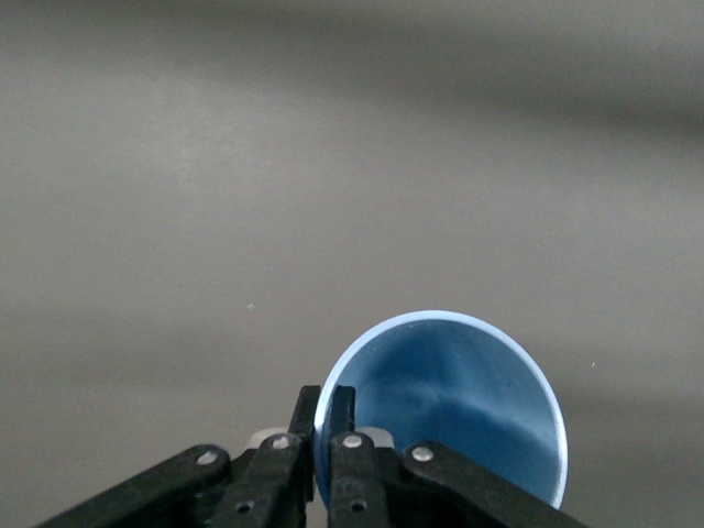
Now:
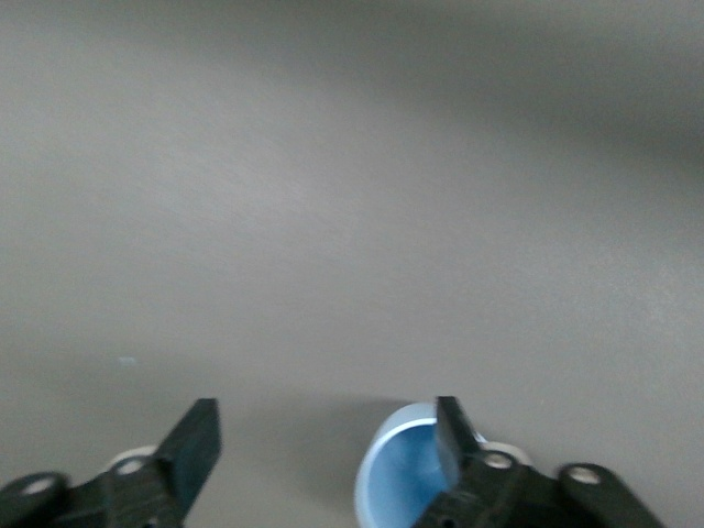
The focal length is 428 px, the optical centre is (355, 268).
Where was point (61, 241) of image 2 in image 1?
[180, 236]
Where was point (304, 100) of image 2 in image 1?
[334, 108]
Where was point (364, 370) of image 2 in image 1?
[405, 285]
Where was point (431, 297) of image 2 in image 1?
[441, 233]
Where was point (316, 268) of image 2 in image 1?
[364, 226]
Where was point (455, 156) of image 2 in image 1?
[445, 135]
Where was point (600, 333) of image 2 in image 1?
[546, 238]
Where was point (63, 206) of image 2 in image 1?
[174, 211]
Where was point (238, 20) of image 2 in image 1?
[271, 49]
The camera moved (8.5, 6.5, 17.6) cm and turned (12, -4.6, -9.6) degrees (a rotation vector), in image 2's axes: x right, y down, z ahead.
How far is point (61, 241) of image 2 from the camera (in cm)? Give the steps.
In image 1: (180, 236)
Lens distortion: small
Without the rotation = (180, 236) rotated by (-12, 4.6, 9.6) degrees = (219, 300)
Disparity in x = 219 - 61 = 158 px
Pixels from centre = 219 - 355 = -136 px
Depth = (focal length · move right - pixels from centre · move ahead) / disparity = (428 · 8.5 - (-136) · 17.6) / 158 = (3638 - (-2393.6)) / 158 = 6031.6 / 158 = 38.2 cm
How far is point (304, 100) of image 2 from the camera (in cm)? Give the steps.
In image 1: (334, 108)
Lens distortion: small
Without the rotation = (334, 108) rotated by (-12, 4.6, 9.6) degrees = (387, 205)
Disparity in y = 205 - 100 = 105 px
Pixels from centre = 205 - 268 = -63 px
Depth = (focal length · move down - pixels from centre · move ahead) / disparity = (428 · 6.5 - (-63) · 17.6) / 105 = (2782 - (-1108.8)) / 105 = 3890.8 / 105 = 37.1 cm
